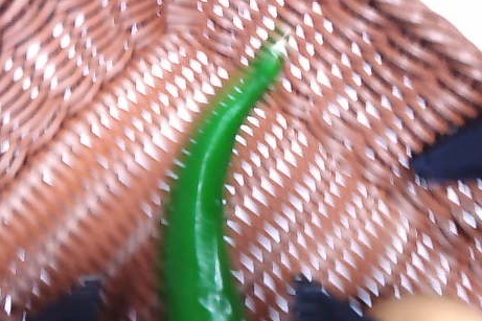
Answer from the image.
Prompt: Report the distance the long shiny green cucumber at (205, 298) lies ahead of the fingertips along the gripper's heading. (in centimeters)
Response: roughly 0.7 cm

